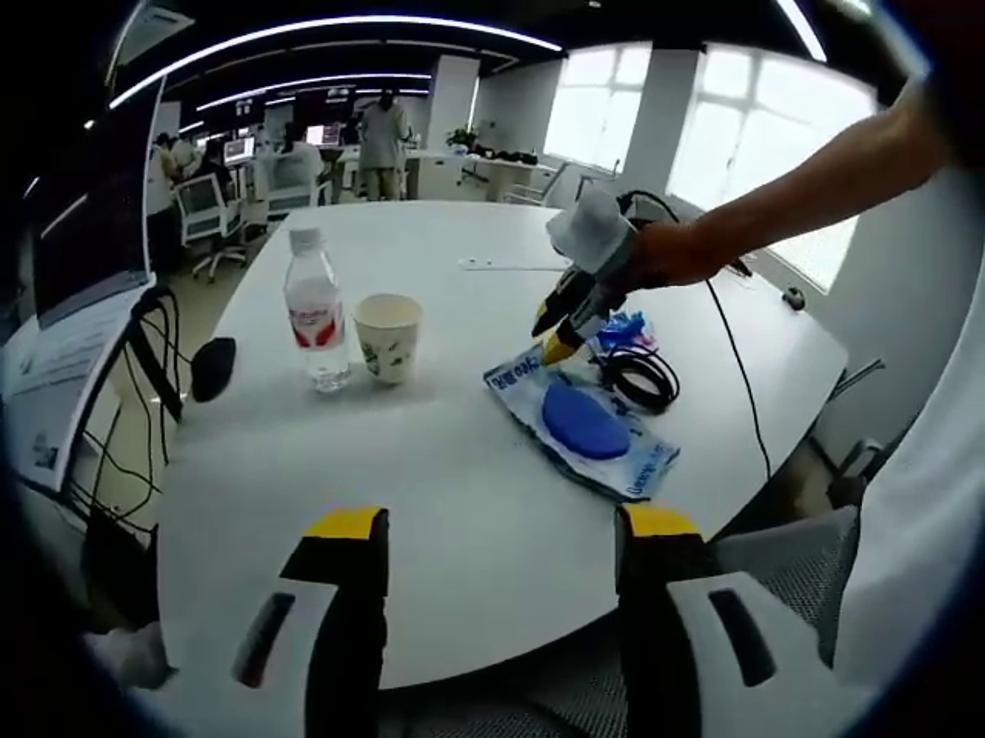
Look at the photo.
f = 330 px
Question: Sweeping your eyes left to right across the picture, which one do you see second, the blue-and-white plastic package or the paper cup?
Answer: the blue-and-white plastic package

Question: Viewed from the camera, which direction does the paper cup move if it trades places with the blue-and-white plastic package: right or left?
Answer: right

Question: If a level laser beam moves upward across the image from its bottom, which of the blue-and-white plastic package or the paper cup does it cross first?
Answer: the blue-and-white plastic package

